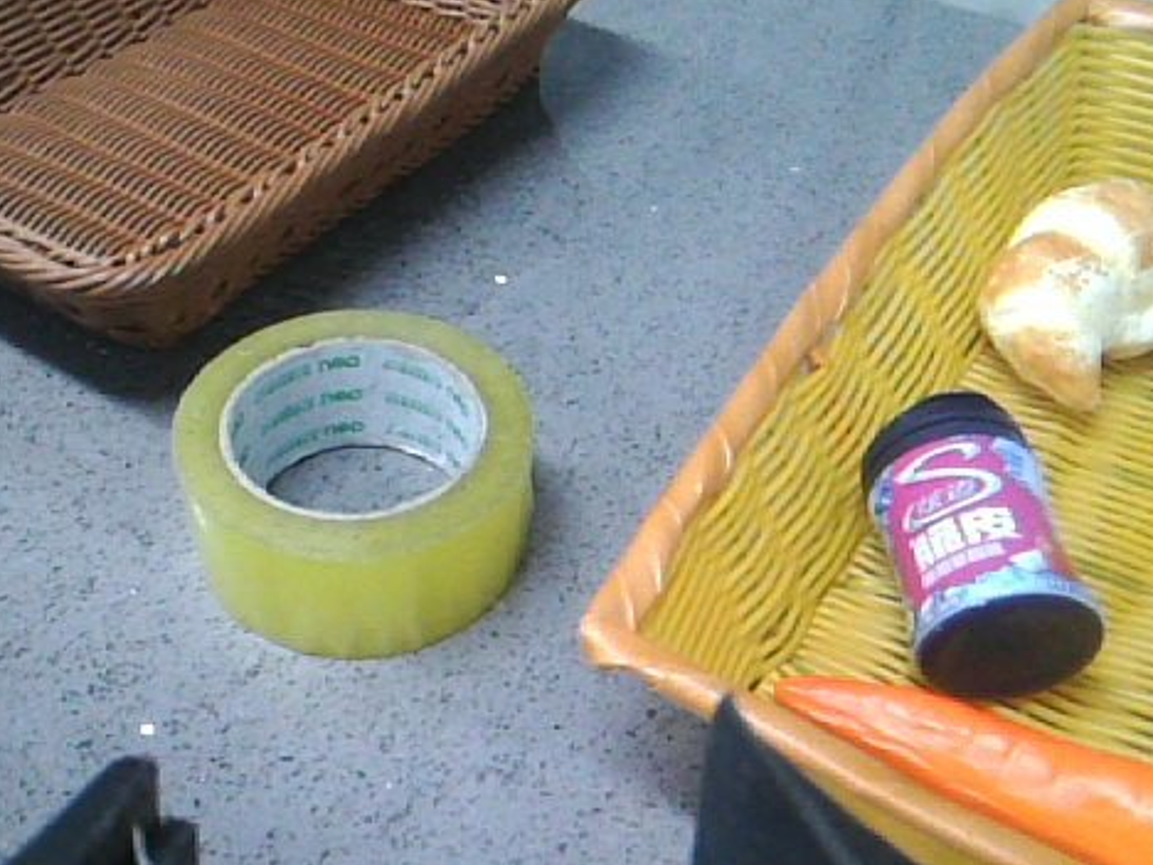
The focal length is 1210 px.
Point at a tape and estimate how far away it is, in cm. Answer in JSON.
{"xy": [331, 582], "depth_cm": 34.5}
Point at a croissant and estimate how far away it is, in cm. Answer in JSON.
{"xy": [1097, 279], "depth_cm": 41.0}
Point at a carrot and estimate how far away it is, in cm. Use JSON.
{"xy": [1124, 814], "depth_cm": 28.7}
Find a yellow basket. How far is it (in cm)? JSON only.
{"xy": [752, 580], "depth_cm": 34.4}
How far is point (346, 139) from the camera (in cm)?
45.1
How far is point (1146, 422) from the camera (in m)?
0.42
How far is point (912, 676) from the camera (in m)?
0.35
